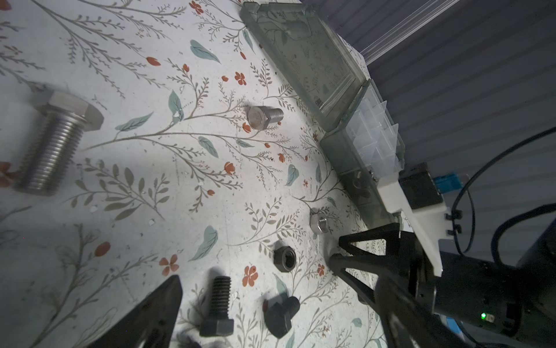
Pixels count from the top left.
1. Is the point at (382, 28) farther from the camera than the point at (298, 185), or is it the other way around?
Between the point at (382, 28) and the point at (298, 185), the more distant from the lens is the point at (382, 28).
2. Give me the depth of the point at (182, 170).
The point at (182, 170) is at a depth of 15.8 cm.
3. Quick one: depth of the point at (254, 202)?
The point at (254, 202) is at a depth of 19.8 cm.
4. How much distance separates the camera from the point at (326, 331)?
Looking through the camera, the point at (326, 331) is about 21.8 cm away.
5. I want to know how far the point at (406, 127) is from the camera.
Looking through the camera, the point at (406, 127) is about 66.7 cm away.
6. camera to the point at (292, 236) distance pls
From where the picture was taken, the point at (292, 236) is about 22.2 cm away.
